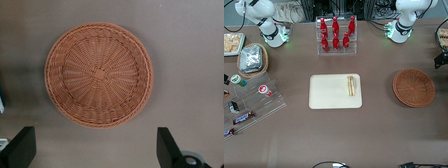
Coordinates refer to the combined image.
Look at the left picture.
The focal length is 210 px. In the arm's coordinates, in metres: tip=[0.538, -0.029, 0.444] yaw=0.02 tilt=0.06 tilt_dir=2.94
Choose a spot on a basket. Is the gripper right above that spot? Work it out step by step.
Basket: at (99, 74)
Where the gripper would land: (116, 59)
Error right in the image: about -0.050 m
Error up in the image: about -0.045 m
Image right, in the arm's axes = (cos(yaw), sin(yaw)) = (cos(0.02), sin(0.02)) = (1.000, 0.020)
Image up, in the arm's axes = (-sin(yaw), cos(yaw)) = (-0.020, 1.000)
Move = error right * image right + error up * image up = -0.050 * (1.000, 0.020) + (-0.045) * (-0.020, 1.000) = (-0.049, -0.046) m
Goal = tip + move = (0.538, -0.029) + (-0.049, -0.046) = (0.489, -0.075) m
Distance to move = sqrt((-0.049)^2 + (-0.046)^2) = 0.067 m
Lined up (within 0.02 m)? 0.067 >= 0.02, so no
